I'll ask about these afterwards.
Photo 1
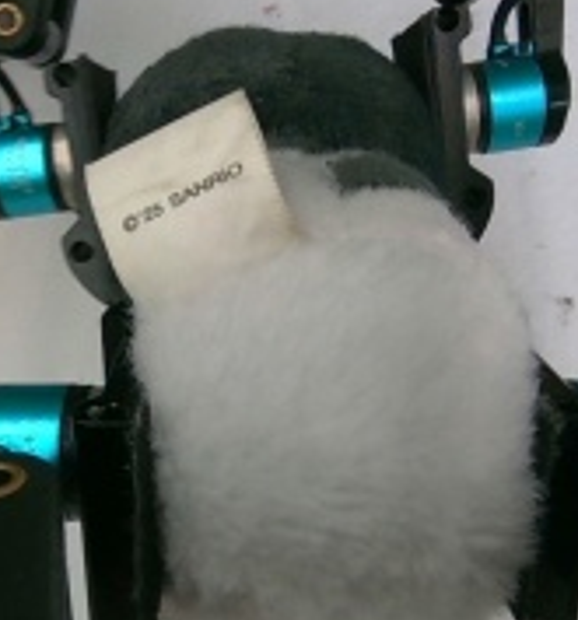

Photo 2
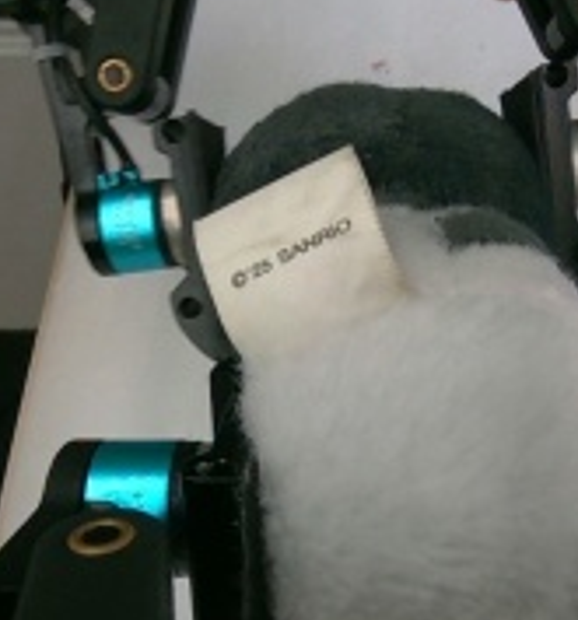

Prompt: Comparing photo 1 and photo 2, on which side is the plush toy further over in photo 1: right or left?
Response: Left.

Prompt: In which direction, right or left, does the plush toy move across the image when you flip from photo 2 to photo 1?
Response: Left.

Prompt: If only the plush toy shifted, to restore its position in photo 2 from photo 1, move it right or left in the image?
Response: Right.

